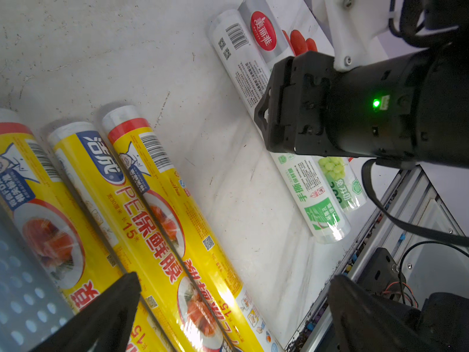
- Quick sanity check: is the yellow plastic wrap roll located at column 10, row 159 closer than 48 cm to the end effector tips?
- Yep
